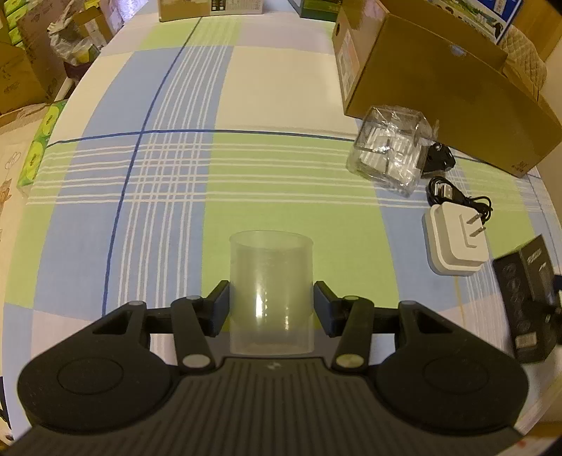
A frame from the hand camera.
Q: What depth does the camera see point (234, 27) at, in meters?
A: 0.323 m
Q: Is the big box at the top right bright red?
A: No, it's brown.
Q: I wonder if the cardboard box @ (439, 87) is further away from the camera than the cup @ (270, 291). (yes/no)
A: Yes
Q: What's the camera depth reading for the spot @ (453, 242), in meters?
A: 0.178 m
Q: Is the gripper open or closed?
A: Open, with its fingers apart around an object.
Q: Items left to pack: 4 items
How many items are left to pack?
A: 4 items
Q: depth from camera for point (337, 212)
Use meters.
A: 0.208 m
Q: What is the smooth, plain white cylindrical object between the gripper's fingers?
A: It looks like a white cup turned upside down.
